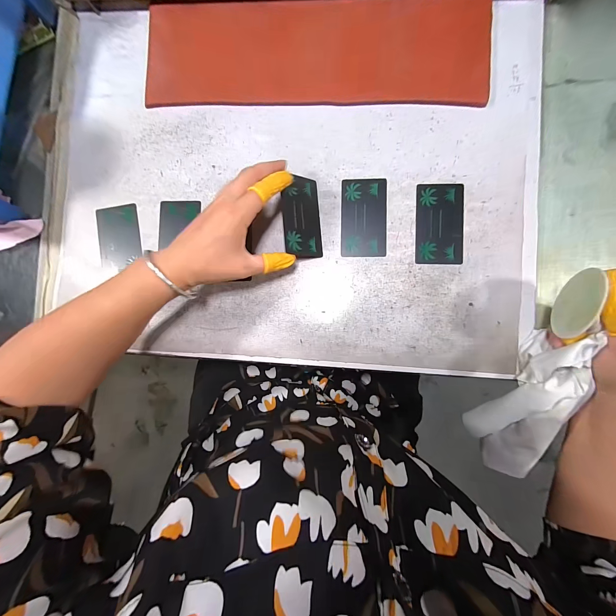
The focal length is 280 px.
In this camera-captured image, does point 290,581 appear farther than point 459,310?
No

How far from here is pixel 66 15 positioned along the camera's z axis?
349 mm

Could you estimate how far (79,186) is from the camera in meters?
0.338

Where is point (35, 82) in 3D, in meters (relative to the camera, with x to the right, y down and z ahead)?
(-0.348, -0.288, 0.356)

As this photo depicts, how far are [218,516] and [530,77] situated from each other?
48.4 cm

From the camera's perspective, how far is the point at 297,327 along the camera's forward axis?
308 millimetres

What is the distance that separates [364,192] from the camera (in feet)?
1.010

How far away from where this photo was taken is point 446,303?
29.4cm

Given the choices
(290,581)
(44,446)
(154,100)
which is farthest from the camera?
(154,100)

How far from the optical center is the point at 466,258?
29.6 centimetres

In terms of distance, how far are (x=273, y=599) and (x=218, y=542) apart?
1.48 inches

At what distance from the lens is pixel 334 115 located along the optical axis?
313 mm

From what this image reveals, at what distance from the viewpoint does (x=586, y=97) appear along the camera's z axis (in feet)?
0.985

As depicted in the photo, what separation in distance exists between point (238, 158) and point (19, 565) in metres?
0.359

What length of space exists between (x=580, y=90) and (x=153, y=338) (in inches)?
21.34

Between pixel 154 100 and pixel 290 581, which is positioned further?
pixel 154 100

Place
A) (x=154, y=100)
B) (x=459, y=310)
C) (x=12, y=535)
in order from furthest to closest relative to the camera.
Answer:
(x=154, y=100)
(x=459, y=310)
(x=12, y=535)

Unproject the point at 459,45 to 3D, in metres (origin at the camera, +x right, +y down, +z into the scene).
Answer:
(0.164, -0.283, 0.301)

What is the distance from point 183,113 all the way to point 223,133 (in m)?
0.057

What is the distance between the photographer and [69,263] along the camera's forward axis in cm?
33.4

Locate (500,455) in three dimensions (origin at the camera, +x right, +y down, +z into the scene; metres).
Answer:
(0.216, 0.166, 0.314)

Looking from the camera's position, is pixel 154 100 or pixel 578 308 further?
pixel 154 100

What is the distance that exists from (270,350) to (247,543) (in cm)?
18.3
